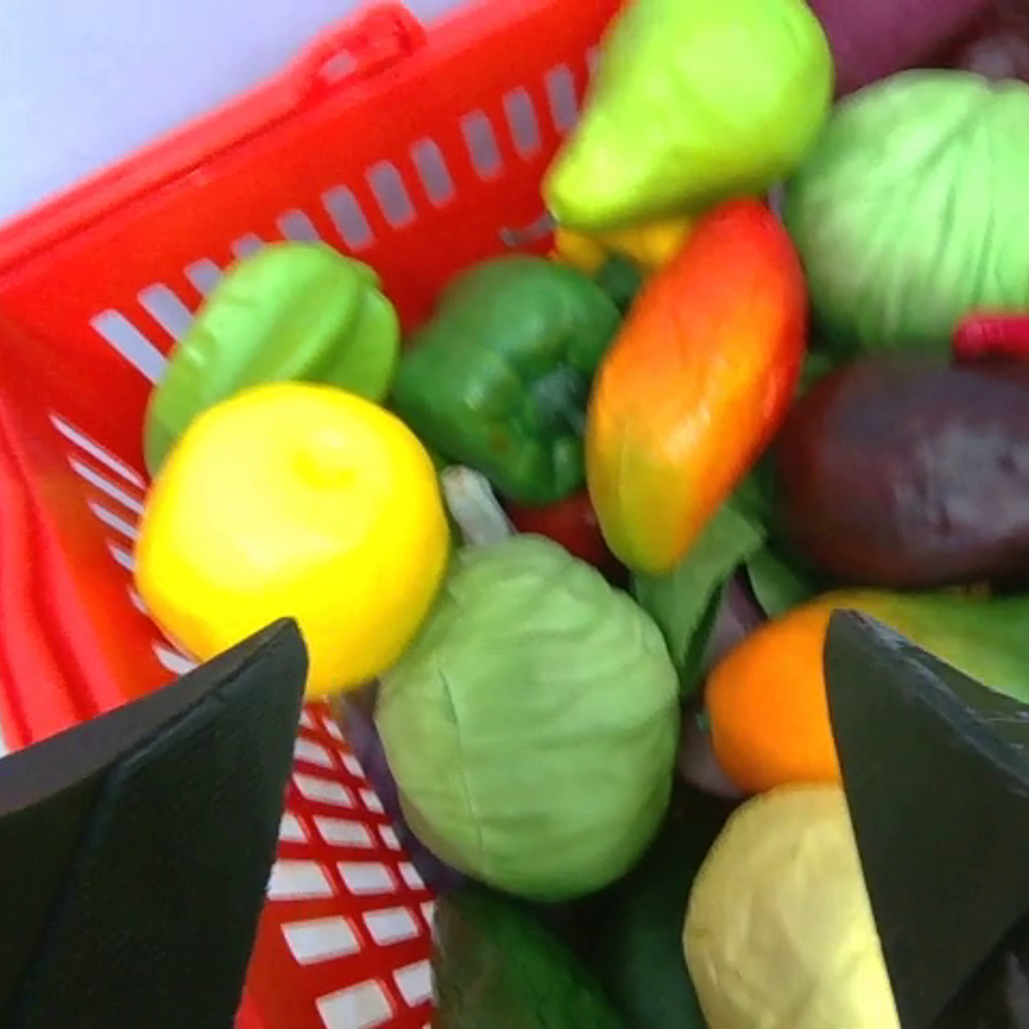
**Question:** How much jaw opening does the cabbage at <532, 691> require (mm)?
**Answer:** That'd be about 75 mm.

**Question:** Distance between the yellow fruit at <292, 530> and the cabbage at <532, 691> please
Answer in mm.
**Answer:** Straight line: 69 mm.

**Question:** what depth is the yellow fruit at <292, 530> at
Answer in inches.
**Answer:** Its depth is about 8.4 in.

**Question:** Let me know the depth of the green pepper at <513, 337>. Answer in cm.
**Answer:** It's about 26.9 cm away.

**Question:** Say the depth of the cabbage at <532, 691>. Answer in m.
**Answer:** The depth is 0.228 m.

